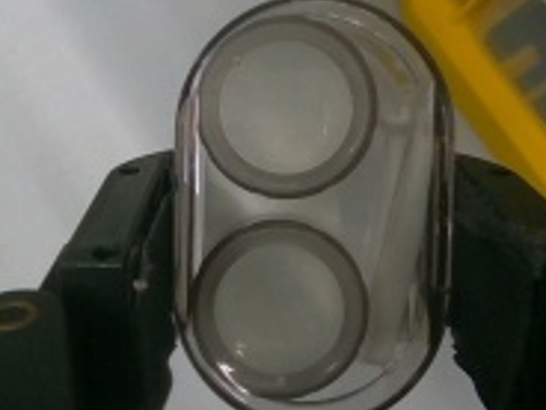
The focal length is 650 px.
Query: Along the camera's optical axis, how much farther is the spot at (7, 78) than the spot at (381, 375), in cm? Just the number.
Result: 19.0
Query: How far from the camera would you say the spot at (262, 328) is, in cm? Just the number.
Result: 7.9
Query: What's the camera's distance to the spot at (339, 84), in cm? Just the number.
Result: 7.9
